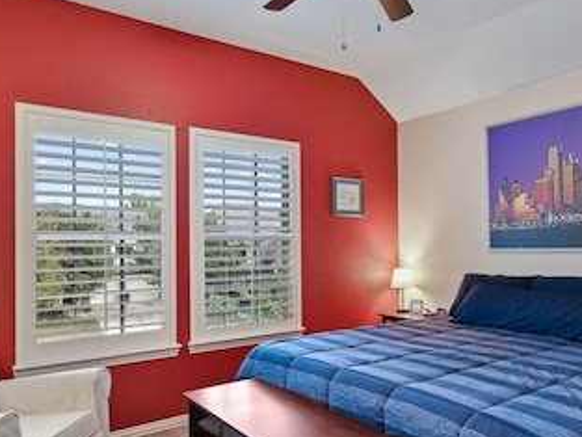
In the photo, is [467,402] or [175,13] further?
[175,13]

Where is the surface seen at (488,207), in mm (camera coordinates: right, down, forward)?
(1695, -85, 4122)

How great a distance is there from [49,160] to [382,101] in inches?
120

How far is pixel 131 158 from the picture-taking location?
3543 millimetres

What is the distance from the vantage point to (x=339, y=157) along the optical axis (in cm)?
463

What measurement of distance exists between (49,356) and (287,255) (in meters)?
1.90

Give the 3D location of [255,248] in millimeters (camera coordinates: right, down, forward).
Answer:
(-269, 256, 4046)

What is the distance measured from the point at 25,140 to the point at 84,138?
13.3 inches

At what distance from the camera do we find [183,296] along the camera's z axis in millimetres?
3694

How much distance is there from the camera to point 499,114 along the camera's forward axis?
4067 millimetres

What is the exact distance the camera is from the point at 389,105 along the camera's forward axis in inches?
194

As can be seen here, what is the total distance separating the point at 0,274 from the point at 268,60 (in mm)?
2530

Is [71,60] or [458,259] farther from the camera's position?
[458,259]

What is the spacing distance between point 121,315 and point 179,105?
1562mm

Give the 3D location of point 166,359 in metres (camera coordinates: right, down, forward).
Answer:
(-0.88, 1.03, 3.58)

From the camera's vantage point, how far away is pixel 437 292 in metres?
4.52

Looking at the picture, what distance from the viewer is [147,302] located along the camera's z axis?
352cm

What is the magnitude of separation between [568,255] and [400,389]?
2.28 meters

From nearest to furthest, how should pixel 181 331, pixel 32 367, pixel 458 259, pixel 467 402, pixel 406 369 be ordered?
1. pixel 467 402
2. pixel 406 369
3. pixel 32 367
4. pixel 181 331
5. pixel 458 259

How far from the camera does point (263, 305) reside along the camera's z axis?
4.05 m

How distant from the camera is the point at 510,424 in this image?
155cm

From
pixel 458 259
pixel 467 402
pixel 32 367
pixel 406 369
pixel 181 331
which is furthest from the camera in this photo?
pixel 458 259

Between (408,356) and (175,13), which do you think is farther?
(175,13)
